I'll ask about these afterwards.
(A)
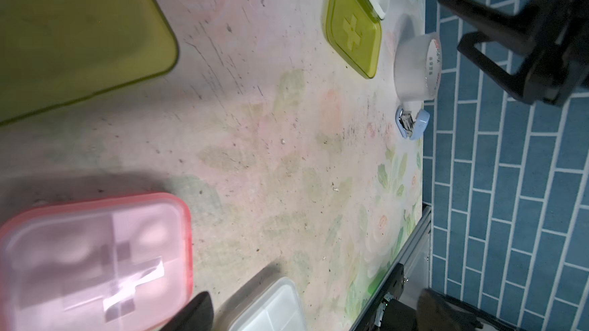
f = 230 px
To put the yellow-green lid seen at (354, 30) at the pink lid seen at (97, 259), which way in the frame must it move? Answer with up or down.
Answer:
Down.
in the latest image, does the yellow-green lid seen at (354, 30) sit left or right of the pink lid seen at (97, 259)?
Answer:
Right.
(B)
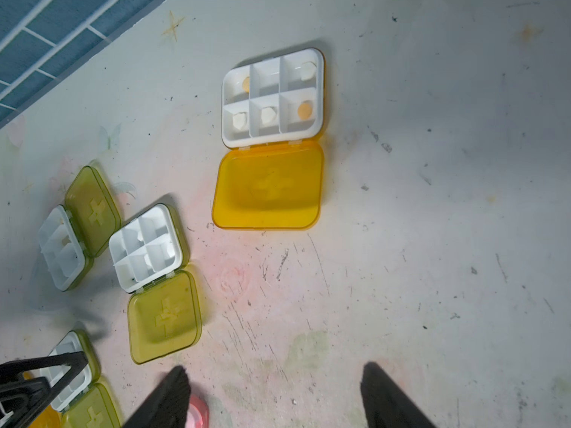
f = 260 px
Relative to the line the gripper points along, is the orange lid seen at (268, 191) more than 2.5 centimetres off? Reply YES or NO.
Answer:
NO.
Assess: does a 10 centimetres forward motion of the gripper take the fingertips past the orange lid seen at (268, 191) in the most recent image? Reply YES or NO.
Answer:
NO.
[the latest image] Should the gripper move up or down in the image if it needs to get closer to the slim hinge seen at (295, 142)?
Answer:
Up.
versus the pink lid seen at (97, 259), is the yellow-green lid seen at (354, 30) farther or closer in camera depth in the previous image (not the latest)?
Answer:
Farther.
